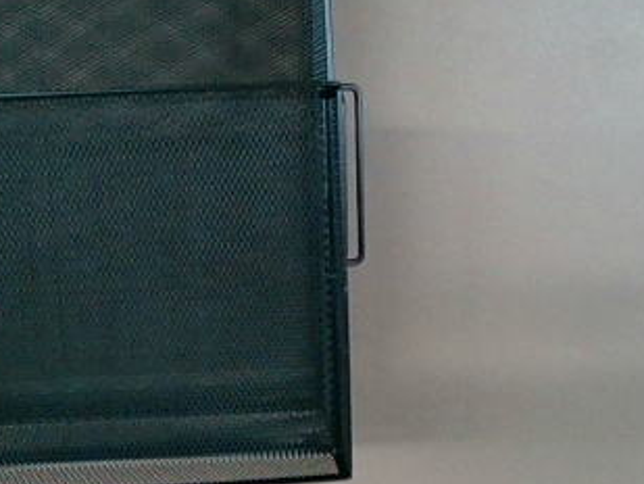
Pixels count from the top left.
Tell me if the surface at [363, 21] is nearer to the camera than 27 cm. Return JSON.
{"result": false}

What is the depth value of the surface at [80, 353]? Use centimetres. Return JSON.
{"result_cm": 51.5}

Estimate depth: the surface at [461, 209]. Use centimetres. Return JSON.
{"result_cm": 55.6}

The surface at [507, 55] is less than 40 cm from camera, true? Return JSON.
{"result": false}

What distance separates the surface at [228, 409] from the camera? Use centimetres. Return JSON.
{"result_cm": 51.0}

